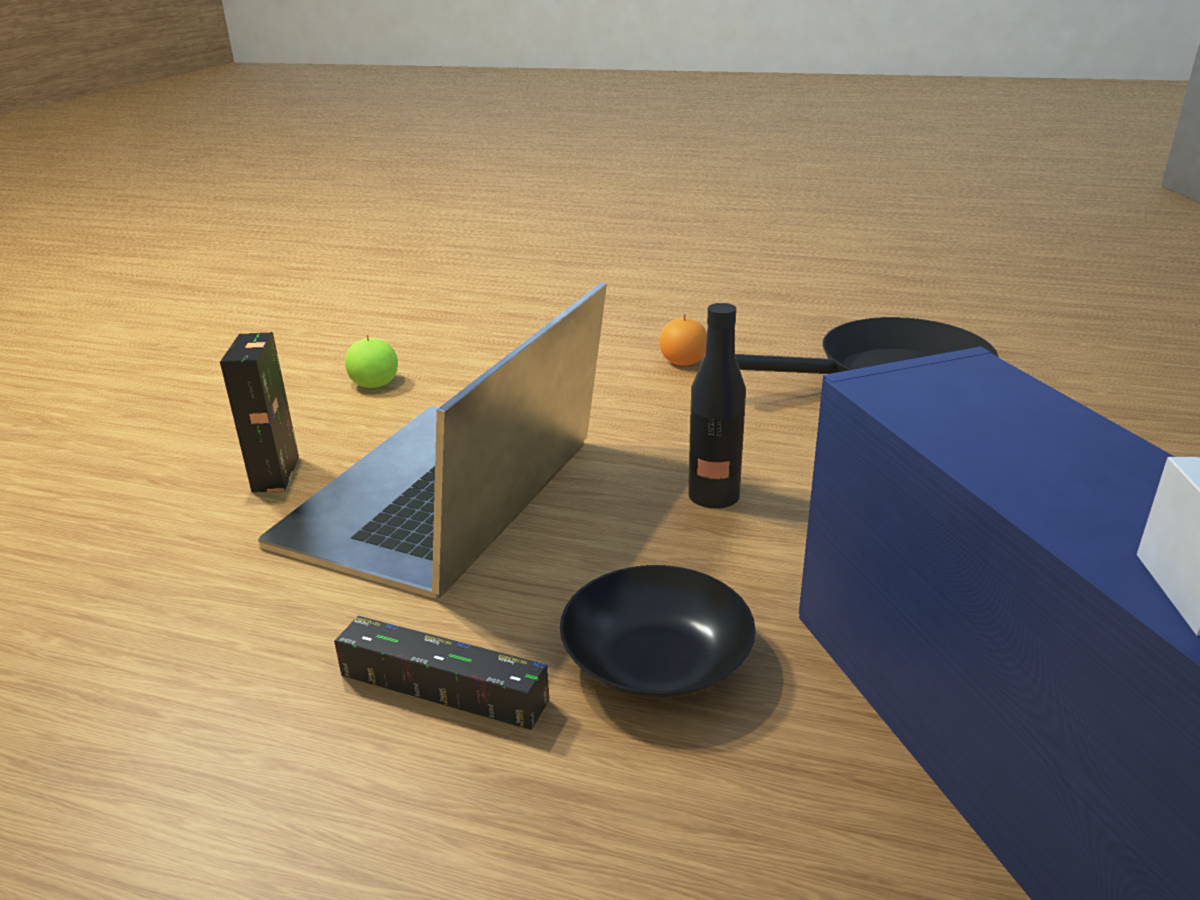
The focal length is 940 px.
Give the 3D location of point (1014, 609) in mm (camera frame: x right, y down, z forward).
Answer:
(266, 103, 606)

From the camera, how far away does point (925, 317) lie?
155.7 centimetres

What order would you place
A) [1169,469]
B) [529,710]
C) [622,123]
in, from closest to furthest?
1. [1169,469]
2. [529,710]
3. [622,123]

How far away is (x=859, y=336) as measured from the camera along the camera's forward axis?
1.433m

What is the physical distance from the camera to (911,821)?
2.300 ft

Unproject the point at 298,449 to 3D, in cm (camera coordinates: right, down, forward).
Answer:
(-39.0, -0.1, 121.7)

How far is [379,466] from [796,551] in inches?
20.04

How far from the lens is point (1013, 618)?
60.8 centimetres

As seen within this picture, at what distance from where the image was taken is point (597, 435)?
123.1cm

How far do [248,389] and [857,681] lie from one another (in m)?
0.718

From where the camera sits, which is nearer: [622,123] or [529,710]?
[529,710]

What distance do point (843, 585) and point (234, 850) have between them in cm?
52.4

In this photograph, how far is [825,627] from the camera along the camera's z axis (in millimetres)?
857

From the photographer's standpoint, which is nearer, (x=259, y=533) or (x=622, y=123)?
(x=259, y=533)

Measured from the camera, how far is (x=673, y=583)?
0.912m

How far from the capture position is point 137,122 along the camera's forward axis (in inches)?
128.81

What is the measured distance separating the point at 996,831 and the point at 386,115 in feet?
10.327
